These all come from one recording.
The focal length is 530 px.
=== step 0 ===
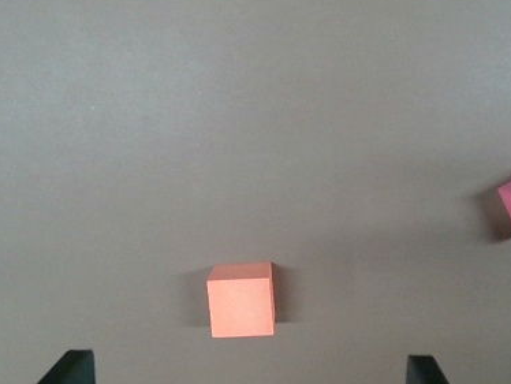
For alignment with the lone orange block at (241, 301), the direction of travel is left.
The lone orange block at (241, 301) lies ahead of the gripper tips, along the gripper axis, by 14.0 inches.
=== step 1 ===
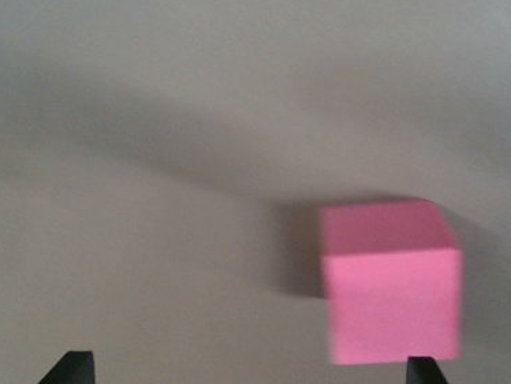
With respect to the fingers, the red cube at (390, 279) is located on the right.
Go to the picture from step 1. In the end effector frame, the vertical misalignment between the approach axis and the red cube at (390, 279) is 0.4 inches up.
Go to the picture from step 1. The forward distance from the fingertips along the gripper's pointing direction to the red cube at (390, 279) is 3.1 inches.
